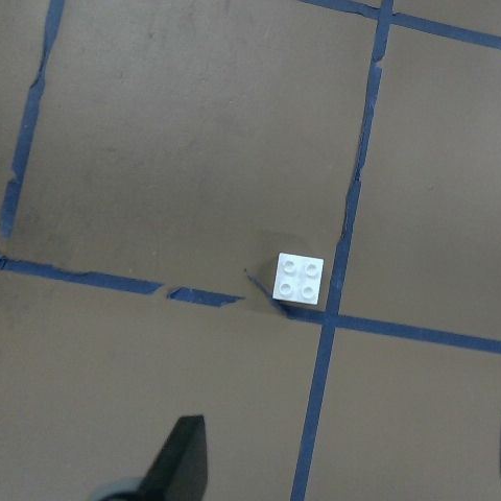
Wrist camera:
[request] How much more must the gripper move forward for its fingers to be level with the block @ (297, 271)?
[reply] 17.8 centimeters ahead.
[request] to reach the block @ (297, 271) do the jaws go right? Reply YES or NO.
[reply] NO
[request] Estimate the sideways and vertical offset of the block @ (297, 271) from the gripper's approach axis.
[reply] You'd move 2.4 centimeters to the left and 2.4 centimeters up.
